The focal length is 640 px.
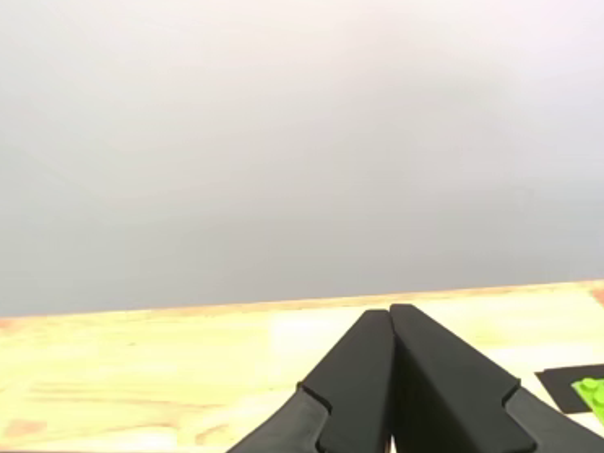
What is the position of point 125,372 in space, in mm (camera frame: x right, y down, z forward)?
(-118, 98, 434)

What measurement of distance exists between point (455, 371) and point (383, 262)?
3.351 feet

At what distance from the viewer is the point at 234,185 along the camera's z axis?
1.023 meters

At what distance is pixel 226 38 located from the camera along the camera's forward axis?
0.944 meters

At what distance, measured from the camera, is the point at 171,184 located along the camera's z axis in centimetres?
101.3

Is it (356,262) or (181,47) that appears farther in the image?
(356,262)

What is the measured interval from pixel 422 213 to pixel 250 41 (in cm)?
39.5

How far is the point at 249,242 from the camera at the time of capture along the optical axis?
41.63 inches

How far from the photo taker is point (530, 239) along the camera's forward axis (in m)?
1.099

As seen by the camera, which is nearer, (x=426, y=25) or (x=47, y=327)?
(x=47, y=327)

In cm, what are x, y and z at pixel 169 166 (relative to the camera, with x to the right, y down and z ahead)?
(-20.5, -9.4, 100.3)

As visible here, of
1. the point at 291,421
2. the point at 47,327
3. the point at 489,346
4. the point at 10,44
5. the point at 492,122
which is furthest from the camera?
the point at 492,122

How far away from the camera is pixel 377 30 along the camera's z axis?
3.141 feet

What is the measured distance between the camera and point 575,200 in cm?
108.0

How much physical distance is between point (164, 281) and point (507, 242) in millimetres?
587

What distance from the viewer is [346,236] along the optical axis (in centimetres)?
106.8

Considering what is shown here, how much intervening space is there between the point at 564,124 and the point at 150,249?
0.708 meters

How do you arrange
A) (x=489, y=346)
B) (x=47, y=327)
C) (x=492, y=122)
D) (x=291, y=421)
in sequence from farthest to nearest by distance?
(x=492, y=122), (x=47, y=327), (x=489, y=346), (x=291, y=421)

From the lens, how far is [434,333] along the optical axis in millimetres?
92

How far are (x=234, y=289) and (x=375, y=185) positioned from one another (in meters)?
0.293

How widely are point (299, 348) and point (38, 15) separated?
2.313ft

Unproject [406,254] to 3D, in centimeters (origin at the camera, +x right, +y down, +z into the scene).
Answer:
(18.0, 4.7, 109.0)
